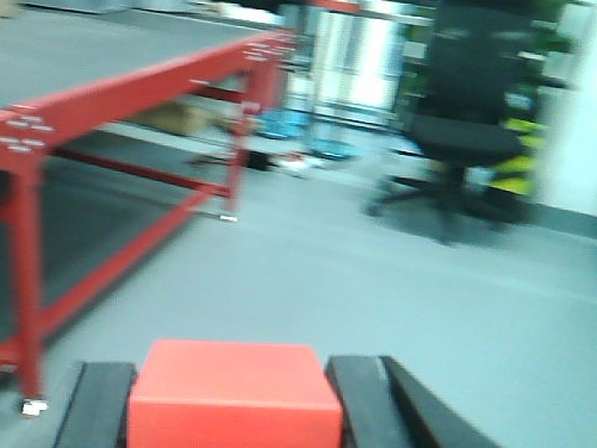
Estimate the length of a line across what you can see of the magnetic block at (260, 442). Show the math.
True size ≈ 3.4 cm
Edges: (128, 442), (339, 442)
Size in the image = 339 − 128 = 211 px
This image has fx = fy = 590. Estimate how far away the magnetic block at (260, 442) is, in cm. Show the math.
Distance = focal length × true size ÷ size in the image = 590 × 3.4 ÷ 211 = 9.5 cm
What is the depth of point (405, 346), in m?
1.88
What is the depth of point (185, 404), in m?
0.09
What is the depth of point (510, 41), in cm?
280.3
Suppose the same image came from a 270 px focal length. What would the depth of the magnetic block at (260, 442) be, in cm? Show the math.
Distance = focal length × true size ÷ size in the image = 270 × 3.4 ÷ 211 = 4.4 cm
